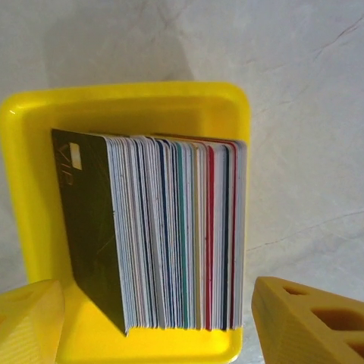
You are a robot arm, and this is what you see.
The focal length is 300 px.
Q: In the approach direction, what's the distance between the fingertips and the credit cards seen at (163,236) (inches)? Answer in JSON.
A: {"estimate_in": 0.9}
